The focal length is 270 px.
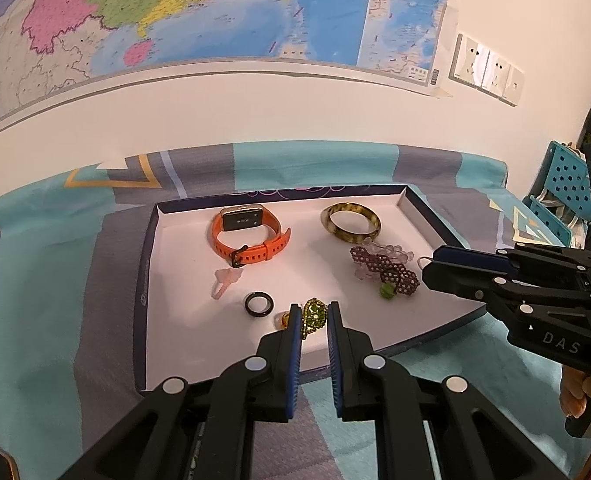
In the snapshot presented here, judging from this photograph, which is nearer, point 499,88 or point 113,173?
point 113,173

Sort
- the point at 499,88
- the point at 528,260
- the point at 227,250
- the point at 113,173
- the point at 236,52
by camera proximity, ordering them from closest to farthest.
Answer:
1. the point at 528,260
2. the point at 227,250
3. the point at 236,52
4. the point at 113,173
5. the point at 499,88

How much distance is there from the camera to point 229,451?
0.04 meters

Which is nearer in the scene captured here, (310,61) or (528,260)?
(528,260)

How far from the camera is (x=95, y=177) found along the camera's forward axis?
0.878ft

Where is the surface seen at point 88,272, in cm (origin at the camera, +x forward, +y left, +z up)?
(20.2, 20.2, -3.0)

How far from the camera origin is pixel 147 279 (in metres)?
0.19

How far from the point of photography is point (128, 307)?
0.609 feet

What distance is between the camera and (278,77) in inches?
11.35

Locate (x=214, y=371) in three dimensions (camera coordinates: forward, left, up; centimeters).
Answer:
(16.0, 5.6, -8.8)

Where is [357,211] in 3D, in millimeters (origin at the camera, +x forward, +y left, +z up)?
(310, -72, 34)

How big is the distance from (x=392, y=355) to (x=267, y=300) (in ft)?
0.35

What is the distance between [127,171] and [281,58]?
0.768 ft

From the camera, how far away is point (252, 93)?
293 millimetres

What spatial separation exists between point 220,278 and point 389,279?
0.476ft

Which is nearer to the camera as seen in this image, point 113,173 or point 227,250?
point 227,250

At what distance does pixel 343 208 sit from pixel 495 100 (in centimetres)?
43.7

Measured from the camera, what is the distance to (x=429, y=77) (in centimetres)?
32.9

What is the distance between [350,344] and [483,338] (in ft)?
0.63

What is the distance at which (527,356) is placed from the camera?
172 millimetres

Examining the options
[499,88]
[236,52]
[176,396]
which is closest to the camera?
[176,396]

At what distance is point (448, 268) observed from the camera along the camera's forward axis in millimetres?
137

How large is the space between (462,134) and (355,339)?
1.667 feet
